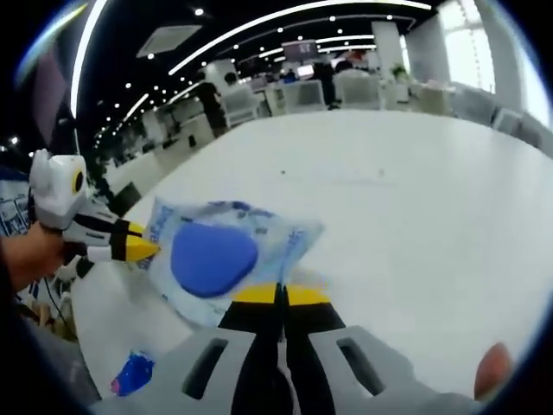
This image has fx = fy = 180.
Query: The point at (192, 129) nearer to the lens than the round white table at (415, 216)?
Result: No.
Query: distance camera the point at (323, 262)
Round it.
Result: 0.20 m.
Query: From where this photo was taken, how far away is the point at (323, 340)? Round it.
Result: 0.05 m.
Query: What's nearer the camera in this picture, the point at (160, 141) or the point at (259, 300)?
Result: The point at (259, 300).
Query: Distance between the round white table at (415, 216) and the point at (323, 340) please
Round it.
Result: 0.23 m.
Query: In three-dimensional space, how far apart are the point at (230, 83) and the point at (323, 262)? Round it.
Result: 3.03 m.
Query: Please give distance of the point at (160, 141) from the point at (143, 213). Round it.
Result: 5.08 m.
